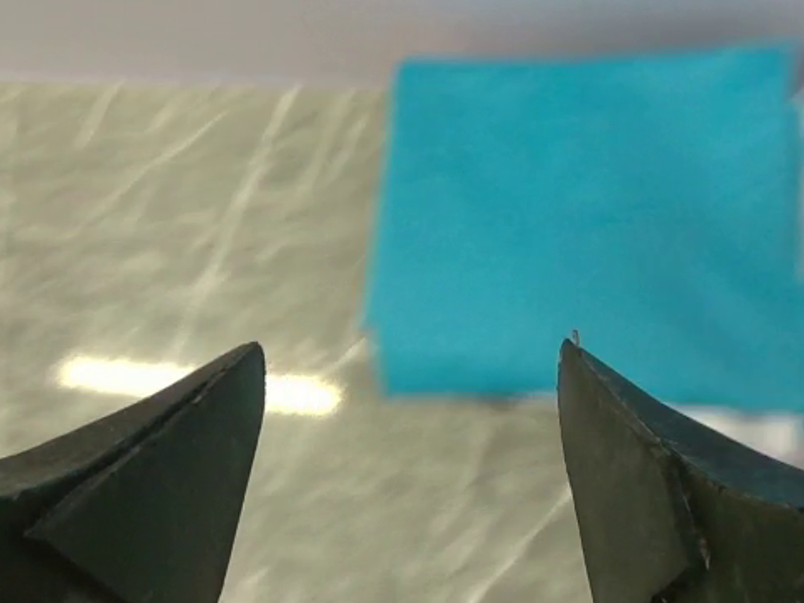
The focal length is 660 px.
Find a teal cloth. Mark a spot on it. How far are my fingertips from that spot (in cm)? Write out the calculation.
Where the fingertips would meet: at (408, 359), depth ≈ 14.9 cm
Teal cloth: at (613, 198), depth ≈ 35.4 cm
Forward = object depth − fingertip depth = 35.4 − 14.9 = 20.5 cm
Right of the fingertips ≈ 10.3 cm
Down from the fingertips ≈ -6.1 cm
Distance = √(forward² + right² + down²) = √(20.5² + 10.3² + (-6.1)²) = 23.7 cm
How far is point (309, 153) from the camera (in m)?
0.49
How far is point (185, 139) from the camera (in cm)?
50.5
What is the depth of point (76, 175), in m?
0.51
